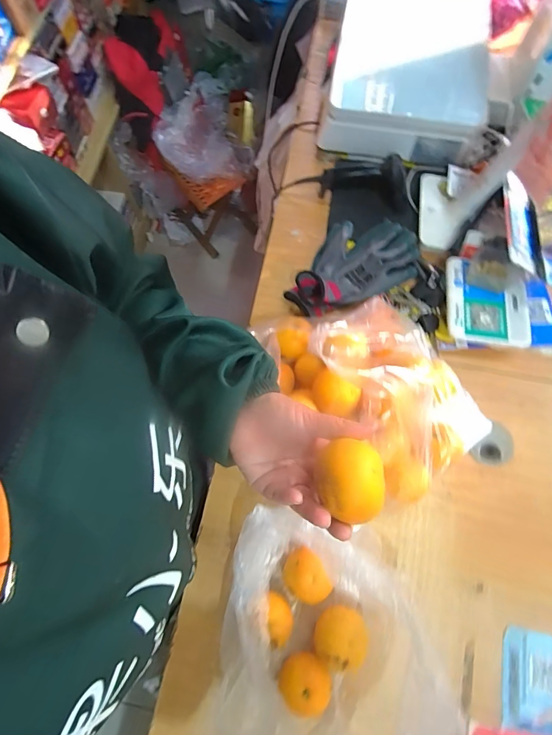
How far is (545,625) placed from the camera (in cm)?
48.7

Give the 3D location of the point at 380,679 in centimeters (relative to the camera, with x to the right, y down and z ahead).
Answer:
(12.1, 36.1, 45.9)

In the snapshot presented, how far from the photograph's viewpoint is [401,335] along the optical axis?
521 millimetres

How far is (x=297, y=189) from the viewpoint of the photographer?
709 mm

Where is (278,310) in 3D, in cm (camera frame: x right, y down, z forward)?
(0.3, -9.2, 63.9)

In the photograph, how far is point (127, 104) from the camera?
4.275ft

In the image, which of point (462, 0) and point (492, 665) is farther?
point (462, 0)

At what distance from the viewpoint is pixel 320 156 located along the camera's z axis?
745 millimetres

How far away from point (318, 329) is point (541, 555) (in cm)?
41.2

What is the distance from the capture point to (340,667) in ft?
1.424

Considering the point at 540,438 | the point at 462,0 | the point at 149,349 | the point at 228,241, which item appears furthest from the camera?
the point at 228,241

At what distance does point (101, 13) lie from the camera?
1173 mm

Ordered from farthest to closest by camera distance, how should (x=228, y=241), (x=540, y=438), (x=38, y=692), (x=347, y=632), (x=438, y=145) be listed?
(x=228, y=241), (x=438, y=145), (x=540, y=438), (x=347, y=632), (x=38, y=692)

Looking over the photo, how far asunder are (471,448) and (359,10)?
89.9cm

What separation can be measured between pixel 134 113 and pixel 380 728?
163.9 cm

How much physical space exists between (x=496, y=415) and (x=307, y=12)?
998 millimetres

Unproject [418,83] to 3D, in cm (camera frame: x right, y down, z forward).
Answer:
(26.9, -53.5, 74.8)

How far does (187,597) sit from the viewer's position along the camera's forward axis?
1.604 ft

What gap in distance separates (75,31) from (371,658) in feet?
5.202

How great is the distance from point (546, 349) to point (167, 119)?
4.514ft

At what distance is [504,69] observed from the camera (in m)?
0.745

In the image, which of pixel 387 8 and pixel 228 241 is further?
pixel 228 241

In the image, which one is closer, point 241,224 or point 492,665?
point 492,665
